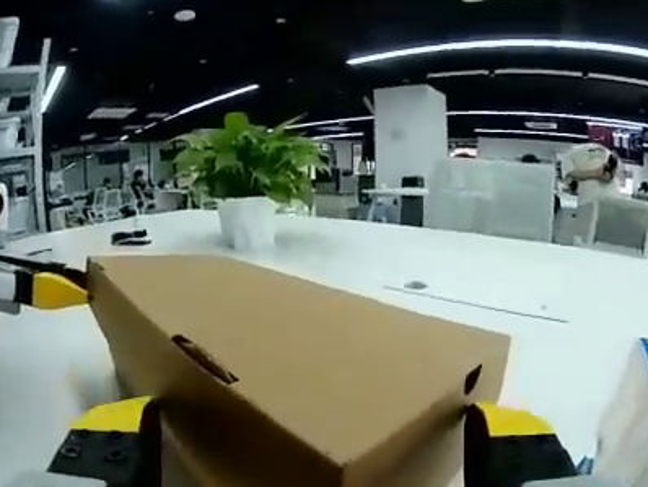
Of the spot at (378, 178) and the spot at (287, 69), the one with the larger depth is the spot at (378, 178).
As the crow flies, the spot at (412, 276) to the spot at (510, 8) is 3.27 m.
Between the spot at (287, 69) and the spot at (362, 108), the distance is 1.61 m.
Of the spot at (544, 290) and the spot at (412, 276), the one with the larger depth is the spot at (412, 276).
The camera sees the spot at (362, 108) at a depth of 5.52 m.
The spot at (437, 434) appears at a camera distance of 0.09 m.
